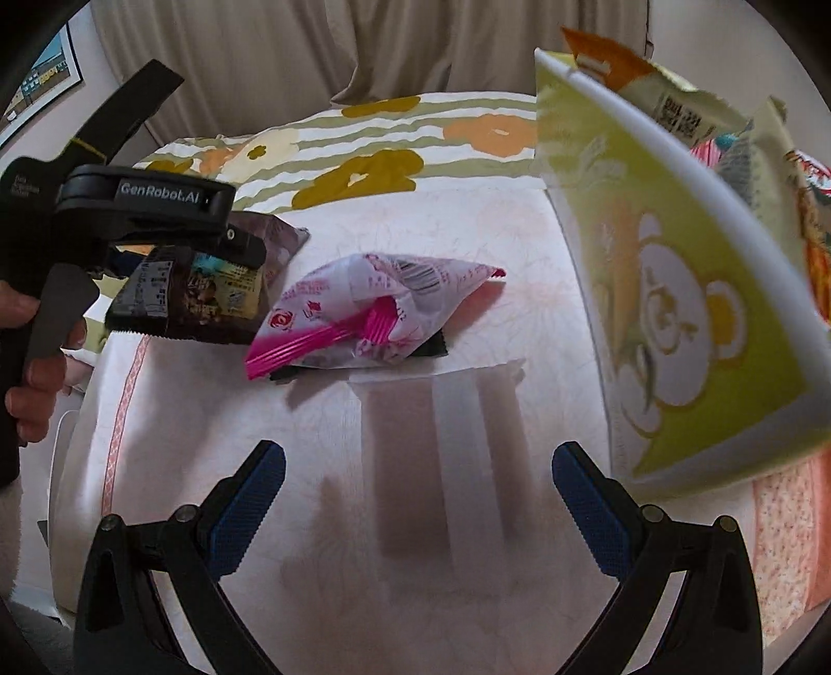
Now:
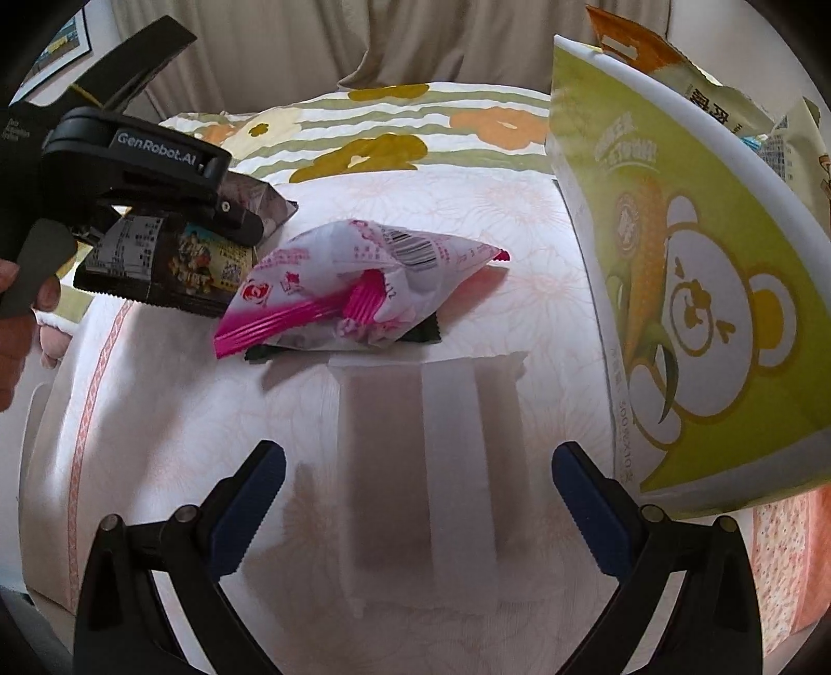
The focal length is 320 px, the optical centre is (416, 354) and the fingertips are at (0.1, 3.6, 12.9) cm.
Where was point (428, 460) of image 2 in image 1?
[441, 459]
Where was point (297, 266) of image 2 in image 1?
[318, 295]
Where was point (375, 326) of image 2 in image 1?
[389, 345]
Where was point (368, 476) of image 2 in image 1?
[389, 477]
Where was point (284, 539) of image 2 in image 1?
[316, 537]
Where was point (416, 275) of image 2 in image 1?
[422, 299]
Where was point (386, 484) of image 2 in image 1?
[405, 483]
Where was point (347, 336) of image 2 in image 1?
[364, 354]
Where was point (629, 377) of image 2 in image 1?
[617, 375]
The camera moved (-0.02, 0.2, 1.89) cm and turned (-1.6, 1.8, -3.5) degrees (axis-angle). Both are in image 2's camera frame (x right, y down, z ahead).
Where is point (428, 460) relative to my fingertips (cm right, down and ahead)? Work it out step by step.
In image 1: (441, 459)
Lens distortion: too large to triangulate
Depth by eye ≈ 11.9 cm
Right of the camera ≈ 0.5 cm
Down from the camera ≈ 4.1 cm
Offset = (right, down, depth) - fingertips = (0.5, 4.1, 11.9) - (0.1, 3.6, 12.9) = (0.4, 0.5, -1.0) cm
Is that point where the fingertips would close? yes
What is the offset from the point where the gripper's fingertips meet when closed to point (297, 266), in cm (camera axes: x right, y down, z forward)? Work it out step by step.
In image 1: (318, 295)
Lens distortion: too large to triangulate
Depth by eye ≈ 11.1 cm
Right of the camera ≈ -4.5 cm
Down from the camera ≈ -3.3 cm
Offset = (right, down, depth) - fingertips = (-4.5, -3.3, 11.1) - (0.1, 3.6, 12.9) = (-4.6, -6.9, -1.8) cm
Is that point where the fingertips would close? no
